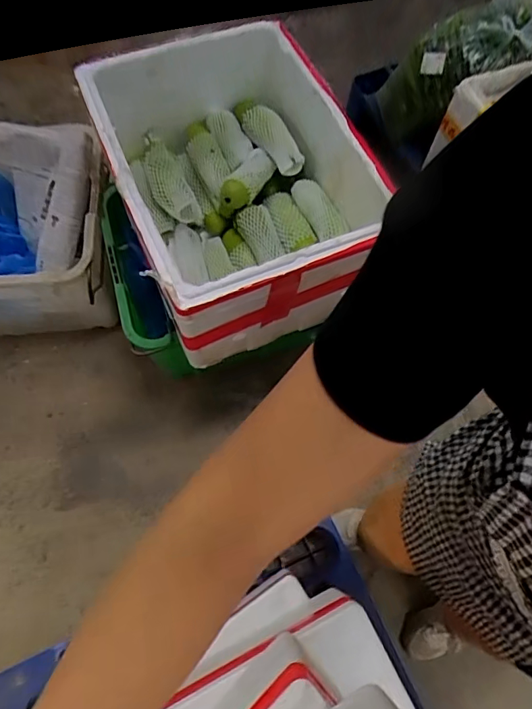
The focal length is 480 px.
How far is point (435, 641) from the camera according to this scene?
1156 mm

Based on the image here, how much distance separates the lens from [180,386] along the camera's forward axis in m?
1.365

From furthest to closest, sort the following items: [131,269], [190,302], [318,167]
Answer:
1. [131,269]
2. [318,167]
3. [190,302]

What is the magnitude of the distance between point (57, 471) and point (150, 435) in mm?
265

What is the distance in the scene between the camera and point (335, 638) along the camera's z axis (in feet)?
2.101

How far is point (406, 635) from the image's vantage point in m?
1.193

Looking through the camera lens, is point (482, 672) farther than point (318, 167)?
Yes

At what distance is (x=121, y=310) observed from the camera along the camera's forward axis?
3.597ft

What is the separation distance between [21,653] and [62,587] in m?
0.223

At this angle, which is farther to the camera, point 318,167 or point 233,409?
point 233,409

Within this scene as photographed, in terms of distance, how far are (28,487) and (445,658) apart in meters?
1.149

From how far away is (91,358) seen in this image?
56.23 inches

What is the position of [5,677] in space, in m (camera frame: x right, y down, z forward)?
(-0.559, 0.694, 1.027)

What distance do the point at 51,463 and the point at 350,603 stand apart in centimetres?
95.1

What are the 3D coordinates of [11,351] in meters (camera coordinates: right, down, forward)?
(-0.765, -0.009, 1.438)

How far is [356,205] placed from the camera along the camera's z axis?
0.991 metres

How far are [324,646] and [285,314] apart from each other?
556 millimetres

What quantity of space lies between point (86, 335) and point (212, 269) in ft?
1.825

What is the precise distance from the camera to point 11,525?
1.269 metres

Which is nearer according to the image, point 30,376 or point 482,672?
point 482,672

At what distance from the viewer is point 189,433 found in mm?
1370

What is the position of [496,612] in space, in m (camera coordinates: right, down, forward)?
(0.277, 0.309, 0.574)

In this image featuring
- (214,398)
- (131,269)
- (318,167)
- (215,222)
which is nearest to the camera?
(318,167)
